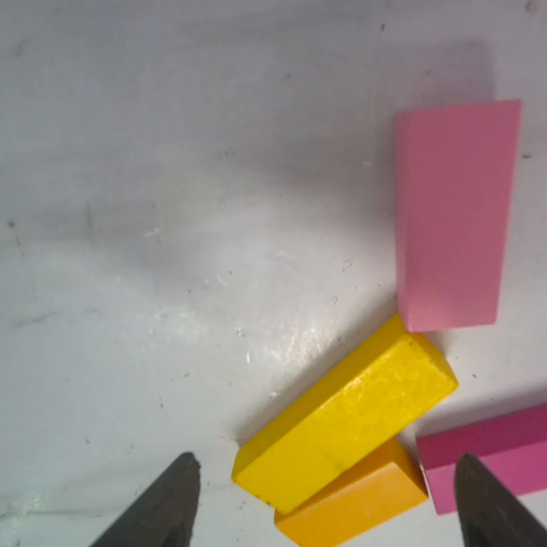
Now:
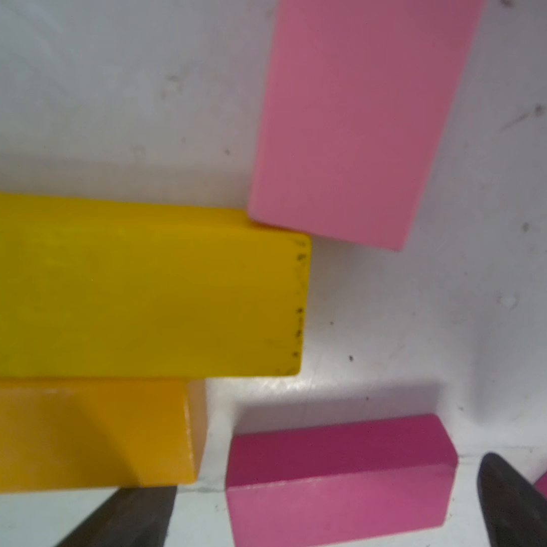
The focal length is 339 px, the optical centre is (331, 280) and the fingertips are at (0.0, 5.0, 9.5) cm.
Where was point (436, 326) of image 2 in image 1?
[533, 343]
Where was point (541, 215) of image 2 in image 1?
out of view
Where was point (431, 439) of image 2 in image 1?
out of view
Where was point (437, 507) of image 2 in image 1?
out of view
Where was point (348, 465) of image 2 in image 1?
[494, 447]
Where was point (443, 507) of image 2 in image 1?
out of view
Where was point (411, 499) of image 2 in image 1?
out of view
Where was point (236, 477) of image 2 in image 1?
[425, 465]
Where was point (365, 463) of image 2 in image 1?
[506, 443]
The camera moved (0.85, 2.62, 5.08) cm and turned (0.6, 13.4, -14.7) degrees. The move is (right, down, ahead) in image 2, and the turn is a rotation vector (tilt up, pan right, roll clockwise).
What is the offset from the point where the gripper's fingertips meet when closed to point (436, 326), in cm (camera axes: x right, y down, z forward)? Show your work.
Same point in image 1: (533, 343)
Lens distortion: small
Without the rotation = (533, 343) rotated by (-0.6, -13.4, 14.7) degrees = (418, 376)
Parallax in y = 376 - 326 = 50 px
Pixels from centre = 376 - 280 = 96 px
Depth = (focal length * move down - pixels from centre * move ahead) / parallax = (339 * 2.62 - 96 * 5.08) / 50 = (888.18 - 487.68) / 50 = 400.5 / 50 = 8.0 cm
Right of the camera = (x - centre x) * depth / focal length = (436 - 331) * 8.0 / 339 = 2.5 cm
Down from the camera = (y - centre y) * depth / focal length = (326 - 280) * 8.0 / 339 = 1.1 cm
Offset = (right, down, depth) - fingertips = (2.5, 1.1, 8.0) - (0.0, 5.0, 9.5) = (2.5, -3.9, -1.5) cm
Is that point where the fingertips would close? no
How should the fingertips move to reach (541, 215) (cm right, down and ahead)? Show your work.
Same point in image 1: out of view, so can't triangulate
Depth by eye: about 7.8 cm
Right of the camera = (x - centre x) * depth / focal length = (541 - 331) * 7.8 / 339 = 4.8 cm
Down from the camera = (y - centre y) * depth / focal length = (215 - 280) * 7.8 / 339 = -1.5 cm
Offset = (right, down, depth) - fingertips = (4.8, -1.5, 7.8) - (0.0, 5.0, 9.5) = (4.8, -6.5, -1.7) cm
Is that point where the fingertips would close? no
